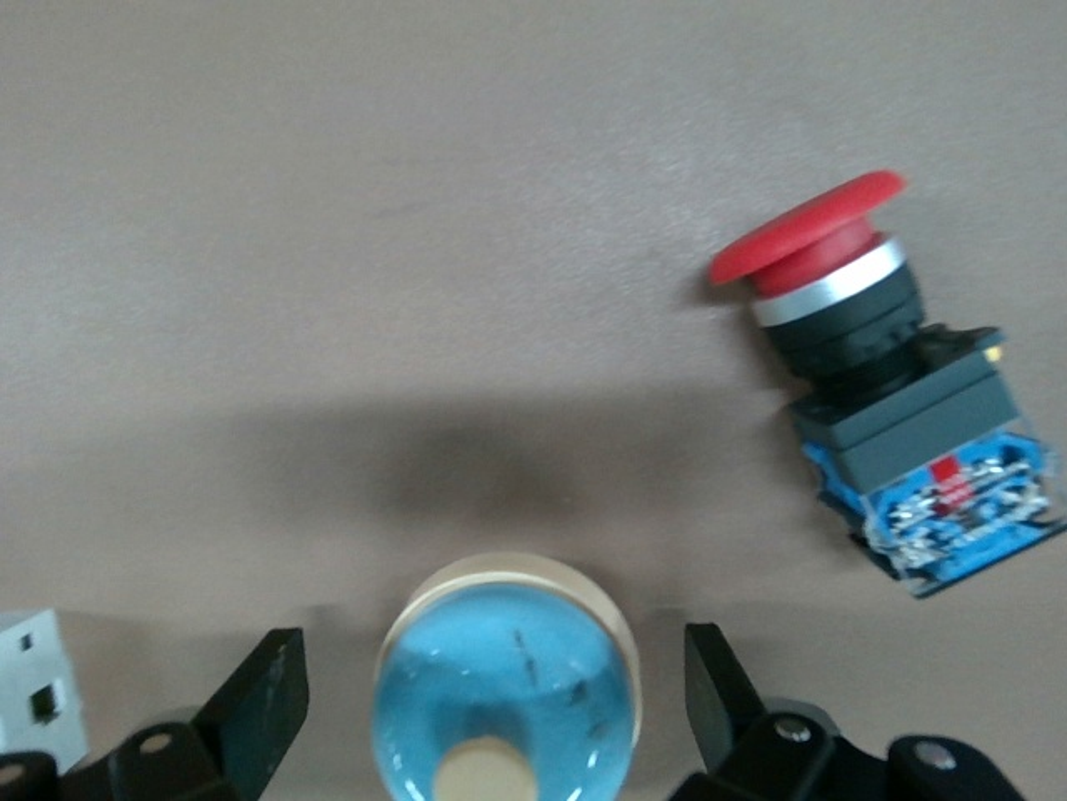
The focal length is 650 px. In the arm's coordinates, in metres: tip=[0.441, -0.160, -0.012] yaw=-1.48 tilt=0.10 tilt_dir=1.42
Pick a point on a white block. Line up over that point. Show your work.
White block: pixel (39, 688)
Spot straight below the gripper: (494, 638)
Offset right in the picture ≈ -0.116 m
Offset up in the picture ≈ -0.013 m
Picture right, in the arm's axes = (cos(yaw), sin(yaw)) = (cos(-1.48), sin(-1.48)) = (0.091, -0.996)
Picture up, in the arm's axes = (-sin(yaw), cos(yaw)) = (0.996, 0.091)
Move = offset right · picture right + offset up · picture up = -0.116 · (0.091, -0.996) + (-0.013) · (0.996, 0.091) = (-0.024, 0.114) m
Target = tip + move = (0.441, -0.160) + (-0.024, 0.114) = (0.417, -0.046) m
Length of the move = √((-0.024)² + 0.114²) = 0.116 m
Lined up before moving (within 0.02 m)? 0.116 ≥ 0.02, so no
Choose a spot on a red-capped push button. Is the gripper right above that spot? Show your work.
Red-capped push button: pixel (824, 234)
Spot straight below the gripper: (494, 638)
Offset right in the picture ≈ 0.067 m
Offset up in the picture ≈ 0.093 m
Picture right, in the arm's axes = (cos(yaw), sin(yaw)) = (cos(-1.48), sin(-1.48)) = (0.091, -0.996)
Picture up, in the arm's axes = (-sin(yaw), cos(yaw)) = (0.996, 0.091)
Move = offset right · picture right + offset up · picture up = 0.067 · (0.091, -0.996) + 0.093 · (0.996, 0.091) = (0.099, -0.058) m
Target = tip + move = (0.441, -0.160) + (0.099, -0.058) = (0.540, -0.218) m
Length of the move = √(0.099² + (-0.058)²) = 0.115 m
Lined up (within 0.02 m)? 0.115 ≥ 0.02, so no
